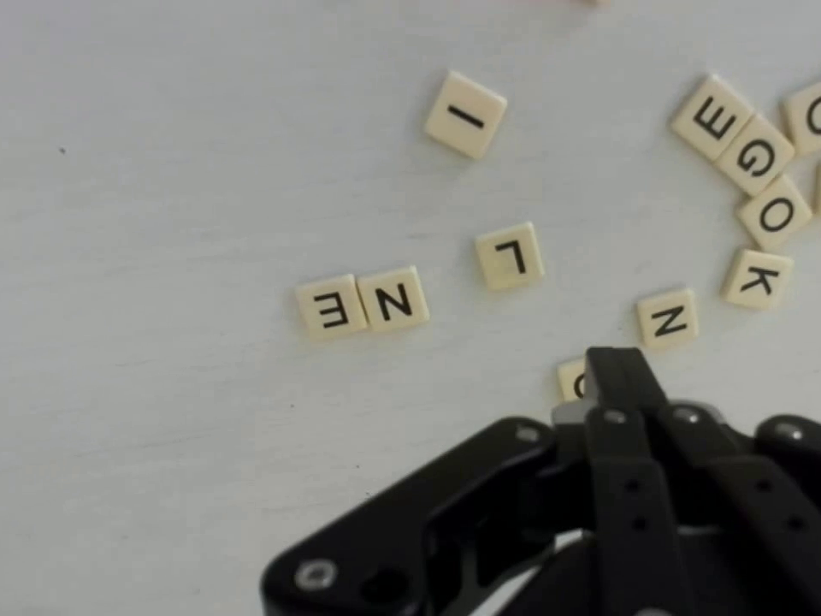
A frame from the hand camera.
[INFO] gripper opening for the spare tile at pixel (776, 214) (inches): 0.8
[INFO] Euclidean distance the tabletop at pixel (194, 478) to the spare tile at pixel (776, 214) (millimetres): 216
